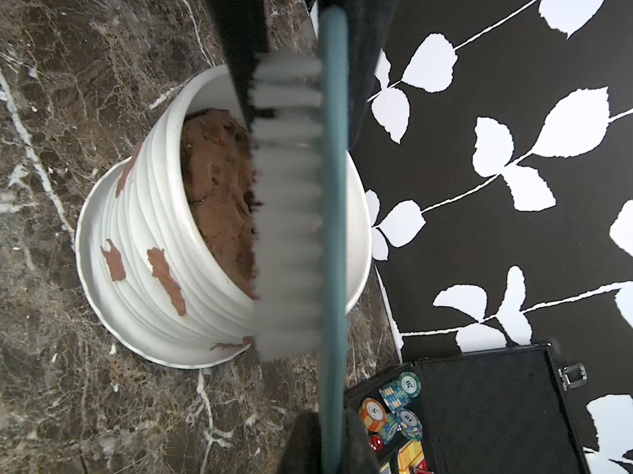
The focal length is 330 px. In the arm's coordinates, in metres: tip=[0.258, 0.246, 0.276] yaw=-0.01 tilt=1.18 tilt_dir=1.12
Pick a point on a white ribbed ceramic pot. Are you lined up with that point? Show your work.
White ribbed ceramic pot: pixel (142, 218)
Where the gripper would land, going straight down: (72, 431)
Gap right in the image ≈ -0.030 m (as if seen from straight overhead; perspective puts the point's pixel right of the landing spot)
Gap up in the image ≈ 0.110 m
Image right, in the arm's axes = (cos(yaw), sin(yaw)) = (cos(-0.01), sin(-0.01)) = (1.000, -0.010)
Image up, in the arm's axes = (-sin(yaw), cos(yaw)) = (0.010, 1.000)
Move = gap right * image right + gap up * image up = -0.030 * (1.000, -0.010) + 0.110 * (0.010, 1.000) = (-0.029, 0.110) m
Target = tip + move = (0.258, 0.246) + (-0.029, 0.110) = (0.229, 0.356) m
Length of the move = sqrt((-0.029)^2 + 0.110^2) = 0.114 m
Lined up (within 0.02 m)? 0.114 >= 0.02, so no
